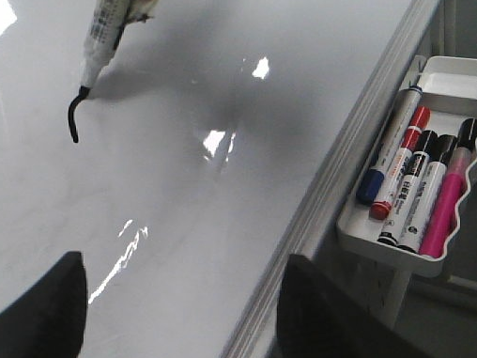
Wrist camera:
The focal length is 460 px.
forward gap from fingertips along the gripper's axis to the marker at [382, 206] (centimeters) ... 27.3
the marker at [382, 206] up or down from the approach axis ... down
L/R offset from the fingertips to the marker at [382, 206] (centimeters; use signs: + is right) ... 18.2
